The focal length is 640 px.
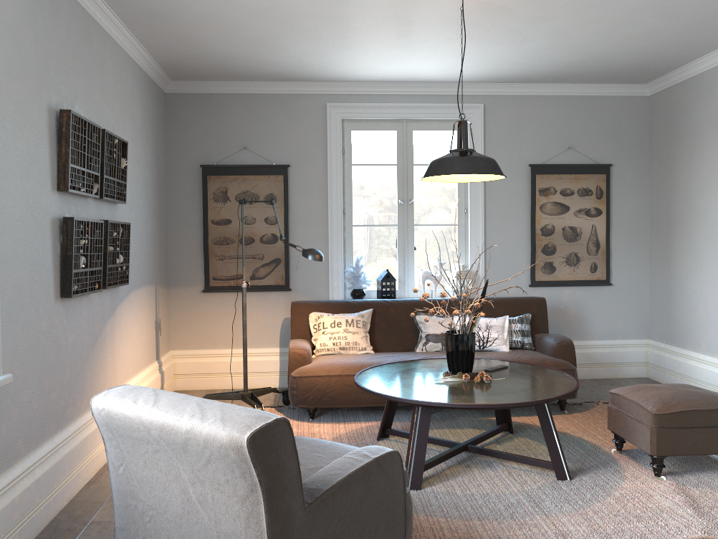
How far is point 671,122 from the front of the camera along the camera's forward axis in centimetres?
561

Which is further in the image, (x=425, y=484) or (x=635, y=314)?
(x=635, y=314)

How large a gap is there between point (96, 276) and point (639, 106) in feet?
16.4

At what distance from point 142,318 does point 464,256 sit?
289cm

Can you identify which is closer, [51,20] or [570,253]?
[51,20]

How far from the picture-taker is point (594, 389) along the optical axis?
5.54 metres

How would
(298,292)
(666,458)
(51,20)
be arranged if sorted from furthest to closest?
(298,292)
(666,458)
(51,20)

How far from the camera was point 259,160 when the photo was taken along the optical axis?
225 inches

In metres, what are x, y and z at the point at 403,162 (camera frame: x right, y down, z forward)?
(0.41, -0.99, 5.84)

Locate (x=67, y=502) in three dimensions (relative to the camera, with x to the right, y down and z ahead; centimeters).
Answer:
(-147, 117, 321)

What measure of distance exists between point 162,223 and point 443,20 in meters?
2.90

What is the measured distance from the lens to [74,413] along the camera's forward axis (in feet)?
11.2

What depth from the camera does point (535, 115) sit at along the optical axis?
19.3 ft

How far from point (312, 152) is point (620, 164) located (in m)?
2.89

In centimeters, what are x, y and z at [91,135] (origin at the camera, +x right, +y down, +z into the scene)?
(-149, -75, 353)

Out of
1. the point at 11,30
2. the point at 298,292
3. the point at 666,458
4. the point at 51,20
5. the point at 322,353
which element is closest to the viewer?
the point at 11,30

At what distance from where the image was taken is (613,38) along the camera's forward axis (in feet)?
14.9

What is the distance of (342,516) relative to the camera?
204 cm

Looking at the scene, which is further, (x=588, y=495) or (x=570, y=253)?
(x=570, y=253)

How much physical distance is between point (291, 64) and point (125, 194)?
1.77m

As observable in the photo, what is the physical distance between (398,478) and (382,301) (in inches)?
119

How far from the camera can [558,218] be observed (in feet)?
19.3

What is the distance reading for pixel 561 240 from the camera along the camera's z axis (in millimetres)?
5901
